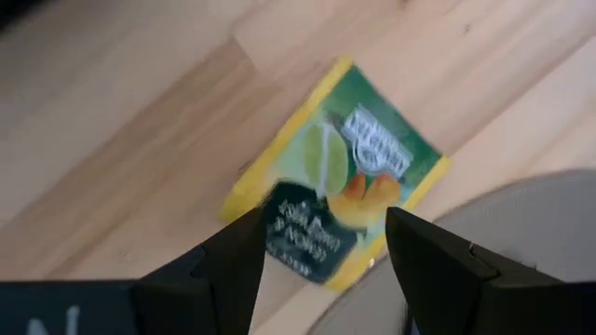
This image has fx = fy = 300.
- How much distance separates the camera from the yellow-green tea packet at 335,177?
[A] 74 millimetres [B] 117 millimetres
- B
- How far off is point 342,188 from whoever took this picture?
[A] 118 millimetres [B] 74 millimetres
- A
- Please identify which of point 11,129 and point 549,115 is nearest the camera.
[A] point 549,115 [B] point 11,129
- B
